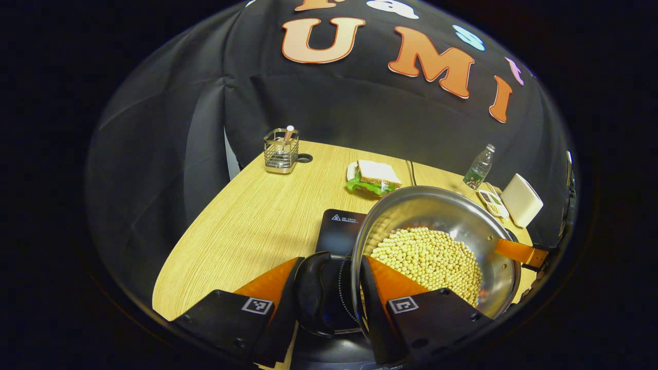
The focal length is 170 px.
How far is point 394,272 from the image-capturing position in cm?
10.2

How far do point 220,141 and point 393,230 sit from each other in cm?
91.7

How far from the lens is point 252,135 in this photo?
0.73m

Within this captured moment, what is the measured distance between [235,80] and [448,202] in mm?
929

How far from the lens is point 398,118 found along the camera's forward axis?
22.36 inches

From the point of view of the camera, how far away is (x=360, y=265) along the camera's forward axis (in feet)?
0.39

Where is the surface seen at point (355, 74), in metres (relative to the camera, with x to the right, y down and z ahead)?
(0.107, -0.485, 0.483)

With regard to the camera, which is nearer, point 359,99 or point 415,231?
point 415,231

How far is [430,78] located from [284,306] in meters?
0.76

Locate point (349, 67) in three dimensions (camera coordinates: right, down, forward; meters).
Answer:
(0.083, -0.513, 0.463)

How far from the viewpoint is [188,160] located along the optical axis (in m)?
0.60

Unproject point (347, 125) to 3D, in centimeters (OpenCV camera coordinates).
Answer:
(8.1, -28.8, 64.2)

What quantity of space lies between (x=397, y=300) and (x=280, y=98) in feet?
2.53

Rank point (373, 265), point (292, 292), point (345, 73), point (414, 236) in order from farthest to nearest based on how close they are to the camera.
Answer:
point (345, 73), point (414, 236), point (373, 265), point (292, 292)

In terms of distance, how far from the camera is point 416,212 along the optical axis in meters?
0.23

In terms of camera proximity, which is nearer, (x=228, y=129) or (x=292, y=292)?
(x=292, y=292)

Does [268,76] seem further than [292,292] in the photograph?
Yes

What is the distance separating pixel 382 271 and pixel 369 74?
0.68m

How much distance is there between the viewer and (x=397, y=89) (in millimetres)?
475

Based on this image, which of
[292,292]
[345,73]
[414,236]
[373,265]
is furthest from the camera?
[345,73]

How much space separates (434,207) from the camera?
22.2cm

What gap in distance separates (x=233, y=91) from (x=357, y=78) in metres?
0.57

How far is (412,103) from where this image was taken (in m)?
0.50
